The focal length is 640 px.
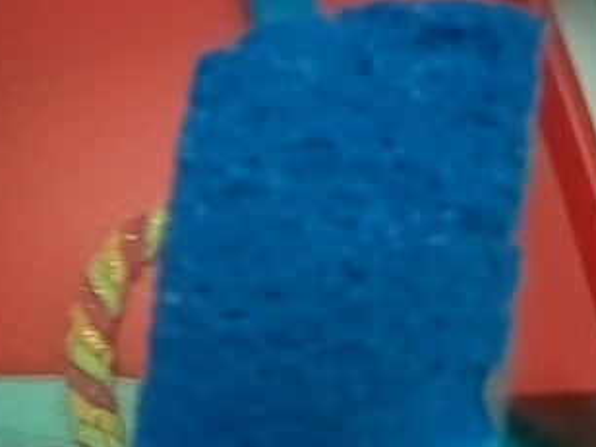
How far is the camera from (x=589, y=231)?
29.0 cm

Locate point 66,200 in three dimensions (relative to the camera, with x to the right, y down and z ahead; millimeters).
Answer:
(-96, -10, 264)

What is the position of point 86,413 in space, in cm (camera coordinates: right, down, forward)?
(-8.3, 7.4, 24.3)

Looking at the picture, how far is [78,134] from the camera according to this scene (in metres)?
0.269

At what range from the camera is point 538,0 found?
0.975 ft

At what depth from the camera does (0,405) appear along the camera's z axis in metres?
0.237

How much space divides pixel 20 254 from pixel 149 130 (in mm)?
75

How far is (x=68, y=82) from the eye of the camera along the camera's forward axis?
27.3cm

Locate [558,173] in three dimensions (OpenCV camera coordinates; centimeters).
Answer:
(12.0, -2.4, 29.7)

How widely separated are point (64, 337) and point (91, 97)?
102 mm

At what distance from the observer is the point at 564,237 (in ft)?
0.964

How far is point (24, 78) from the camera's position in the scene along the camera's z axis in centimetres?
27.1

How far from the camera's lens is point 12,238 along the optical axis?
258 millimetres

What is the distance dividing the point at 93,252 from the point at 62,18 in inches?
4.09

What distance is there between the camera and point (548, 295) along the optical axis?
0.289 meters
